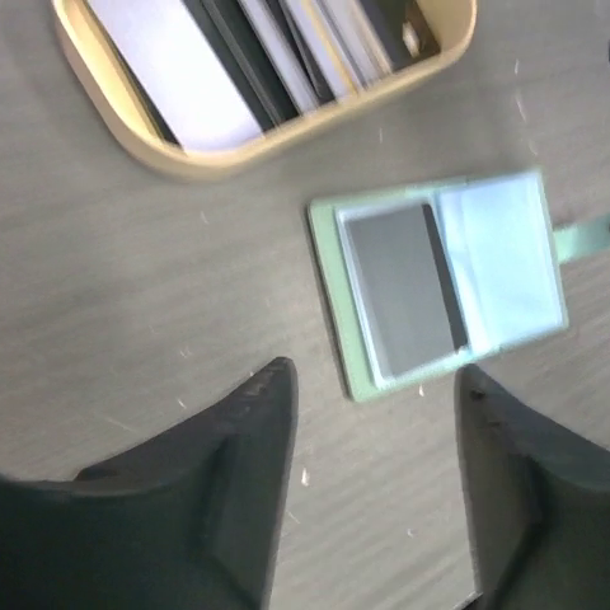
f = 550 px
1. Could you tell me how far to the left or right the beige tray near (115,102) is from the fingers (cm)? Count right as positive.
-10.4
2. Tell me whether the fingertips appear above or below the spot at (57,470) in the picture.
above
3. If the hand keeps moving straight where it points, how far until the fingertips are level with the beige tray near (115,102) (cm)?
12.1
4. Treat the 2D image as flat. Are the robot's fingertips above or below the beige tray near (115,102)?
below
